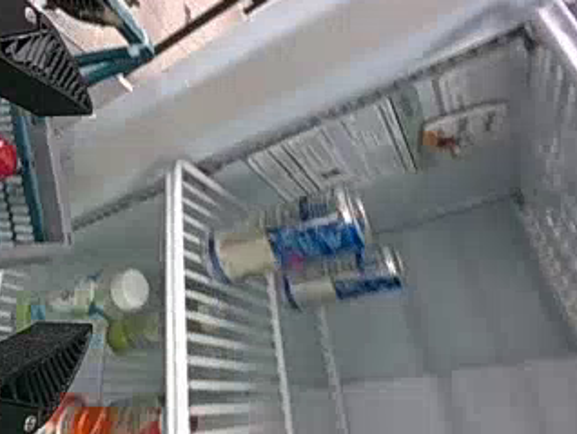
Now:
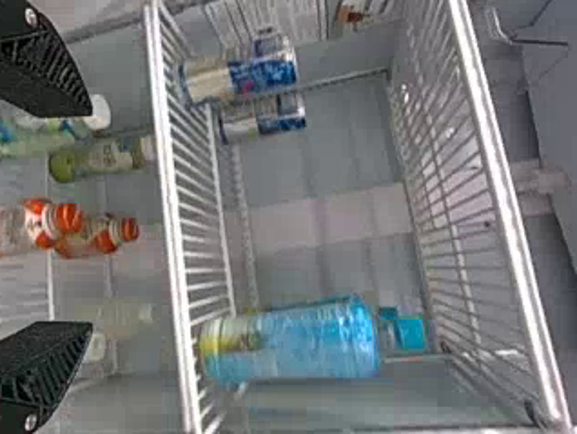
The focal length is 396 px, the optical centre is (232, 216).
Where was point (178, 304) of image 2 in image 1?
out of view
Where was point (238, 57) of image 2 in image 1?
[279, 221]
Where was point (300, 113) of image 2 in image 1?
[390, 270]
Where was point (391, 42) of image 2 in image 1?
[513, 162]
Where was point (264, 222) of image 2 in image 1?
[365, 407]
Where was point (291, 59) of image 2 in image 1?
[350, 217]
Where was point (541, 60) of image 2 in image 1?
out of view
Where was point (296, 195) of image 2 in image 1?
[409, 368]
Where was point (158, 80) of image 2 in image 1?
[175, 262]
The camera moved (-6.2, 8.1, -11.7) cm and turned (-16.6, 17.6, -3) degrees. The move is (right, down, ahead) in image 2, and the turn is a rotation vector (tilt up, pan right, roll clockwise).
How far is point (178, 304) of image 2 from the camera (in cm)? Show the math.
Match in image 1: out of view, so can't triangulate
Depth ≈ 36.6 cm
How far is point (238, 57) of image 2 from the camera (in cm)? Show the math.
Match in image 1: (279, 221)
Lens distortion: small
Without the rotation = (279, 221) rotated by (16.6, -17.6, 3) degrees = (158, 101)
Parallax in x = 158 − 238 = -80 px
Pixels from centre = 158 − 232 = -74 px
Depth = (focal length × move right − pixels from centre × move ahead) ÷ parallax = (396 × (-6.2) − (-74) × (-11.7)) ÷ (-80) = (-2455.2 − 865.8) ÷ (-80) = -3321 ÷ (-80) = 41.5 cm
